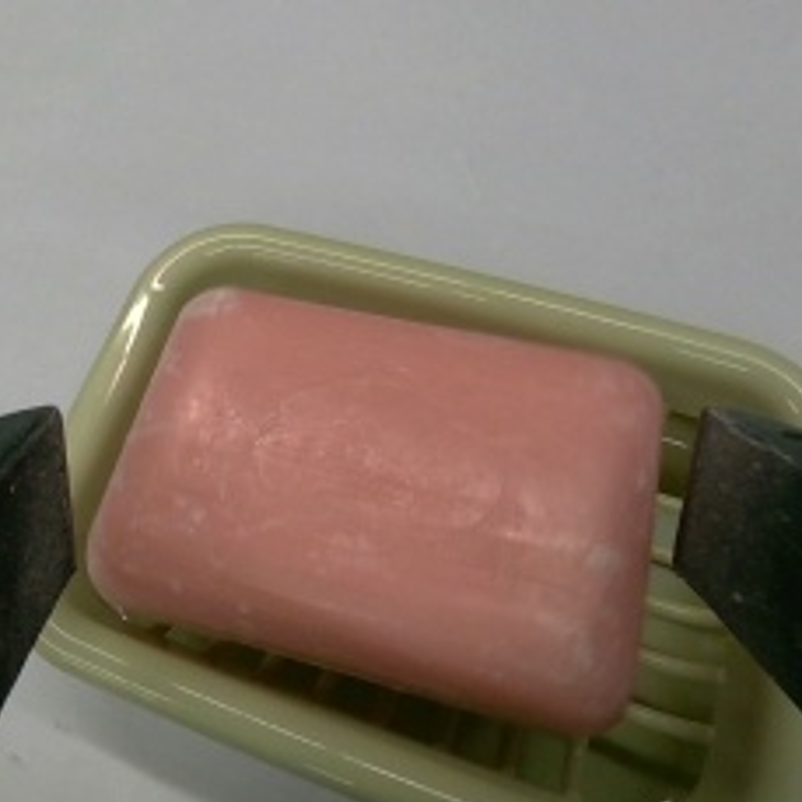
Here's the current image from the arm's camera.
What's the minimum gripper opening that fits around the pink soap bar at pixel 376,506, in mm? 52mm
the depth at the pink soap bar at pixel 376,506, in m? 0.106m
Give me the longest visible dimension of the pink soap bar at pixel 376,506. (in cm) 7.6cm
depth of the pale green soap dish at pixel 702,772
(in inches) 4.3in
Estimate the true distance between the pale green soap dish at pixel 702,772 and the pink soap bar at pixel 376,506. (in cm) 6.1cm
